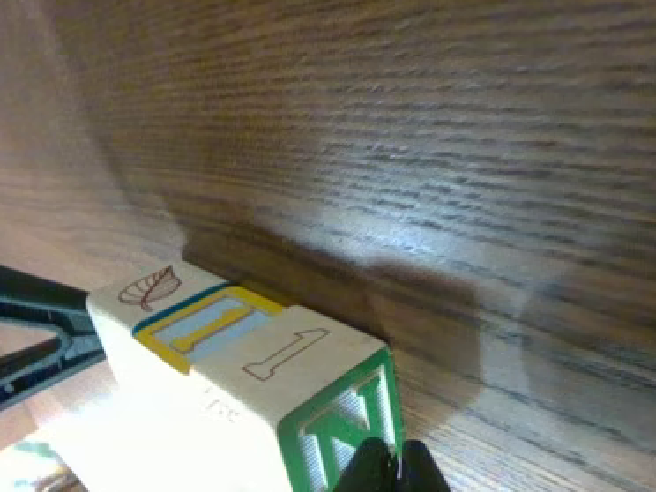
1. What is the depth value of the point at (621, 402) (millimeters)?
About 79 mm
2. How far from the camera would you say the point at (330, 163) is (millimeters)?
About 110 mm
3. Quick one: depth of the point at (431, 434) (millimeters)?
About 118 mm
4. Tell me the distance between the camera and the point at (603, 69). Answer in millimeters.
About 64 mm
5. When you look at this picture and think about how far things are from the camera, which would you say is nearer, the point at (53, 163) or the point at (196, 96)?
The point at (196, 96)
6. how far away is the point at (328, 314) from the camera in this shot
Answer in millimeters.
About 131 mm
